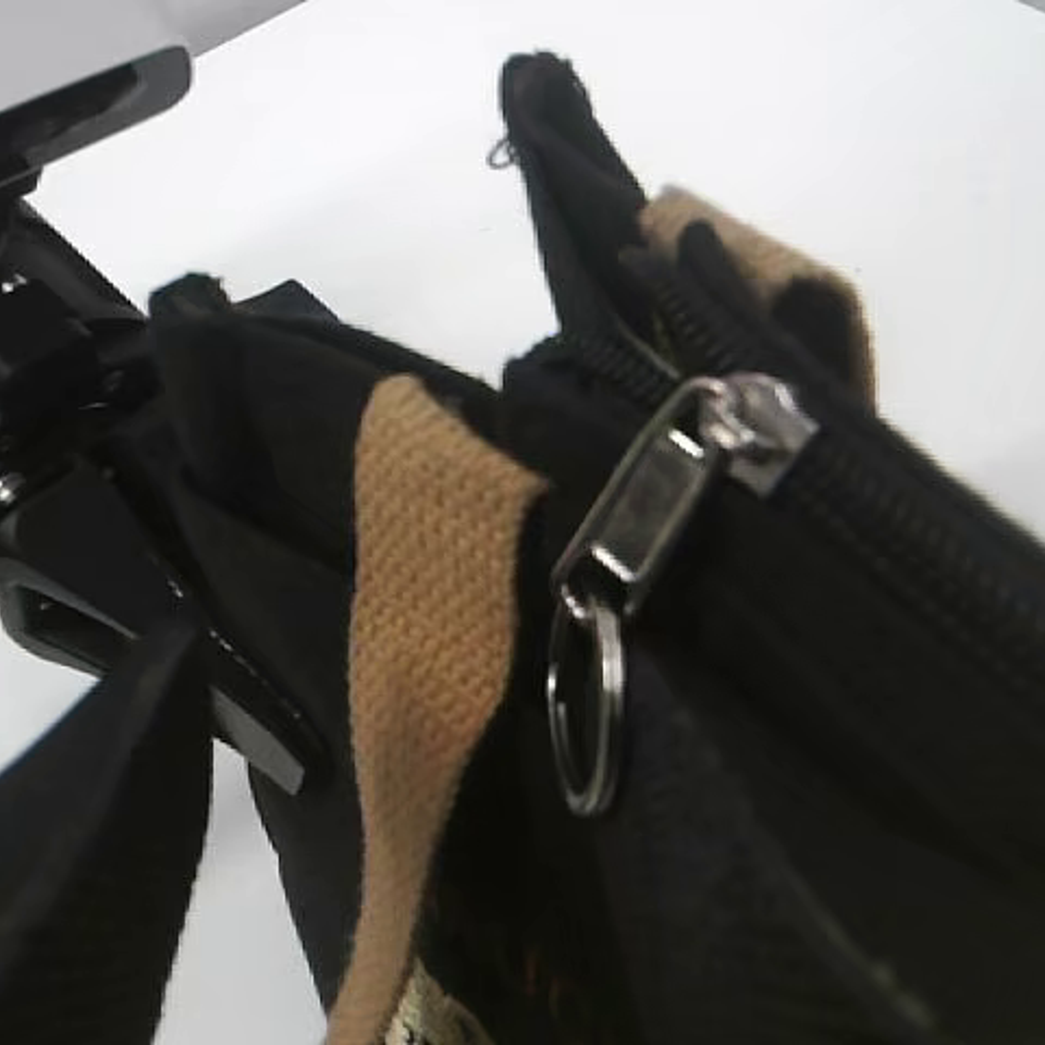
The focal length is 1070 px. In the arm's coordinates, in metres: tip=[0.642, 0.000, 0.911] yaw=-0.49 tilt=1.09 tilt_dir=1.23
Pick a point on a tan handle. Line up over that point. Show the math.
Tan handle: at (423, 634)
Spot straight below the gripper: (433, 753)
Error right in the picture ~ 0.001 m
Error up in the picture ~ 0.012 m
Picture right, in the arm's axes = (cos(yaw), sin(yaw)) = (cos(-0.49), sin(-0.49)) = (0.882, -0.471)
Picture up, in the arm's axes = (-sin(yaw), cos(yaw)) = (0.471, 0.882)
Move = error right * picture right + error up * picture up = 0.001 * (0.882, -0.471) + 0.012 * (0.471, 0.882) = (0.007, 0.010) m
Goal = tip + move = (0.642, 0.000) + (0.007, 0.010) = (0.649, 0.010) m
Distance to move = sqrt(0.007**2 + 0.010**2) = 0.012 m
Lined up before moving (within 0.02 m)? 0.012 < 0.02, so yes
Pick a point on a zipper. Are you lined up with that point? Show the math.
Zipper: at (673, 488)
Spot straight below the gripper: (433, 753)
Error right in the picture ~ 0.033 m
Error up in the picture ~ 0.010 m
Picture right, in the arm's axes = (cos(yaw), sin(yaw)) = (cos(-0.49), sin(-0.49)) = (0.882, -0.471)
Picture up, in the arm's axes = (-sin(yaw), cos(yaw)) = (0.471, 0.882)
Move = error right * picture right + error up * picture up = 0.033 * (0.882, -0.471) + 0.010 * (0.471, 0.882) = (0.034, -0.007) m
Goal = tip + move = (0.642, 0.000) + (0.034, -0.007) = (0.676, -0.007) m
Distance to move = sqrt(0.034**2 + (-0.007)**2) = 0.035 m
Lined up (within 0.02 m)? 0.035 >= 0.02, so no
